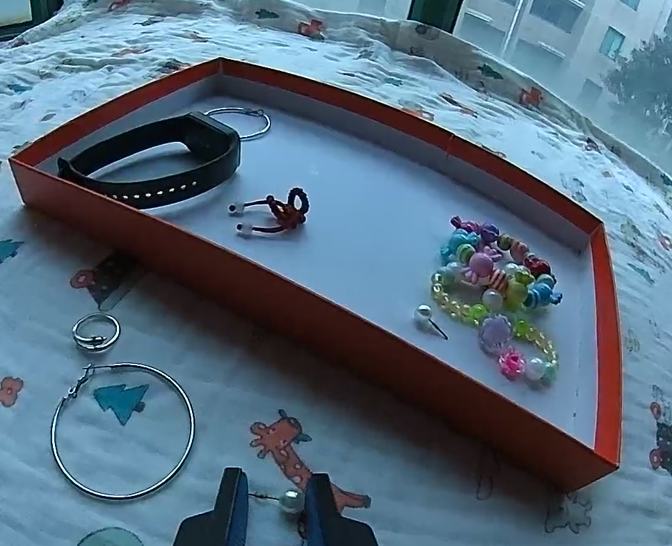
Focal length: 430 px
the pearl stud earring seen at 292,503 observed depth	11.4 cm.
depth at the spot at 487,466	13.9 cm.
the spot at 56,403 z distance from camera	11.8 cm.
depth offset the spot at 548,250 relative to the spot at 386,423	11.2 cm.
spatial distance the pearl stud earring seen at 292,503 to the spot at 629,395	18.9 cm.
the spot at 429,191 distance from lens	26.1 cm.
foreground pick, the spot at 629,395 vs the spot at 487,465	The spot at 487,465.
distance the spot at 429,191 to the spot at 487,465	17.0 cm.
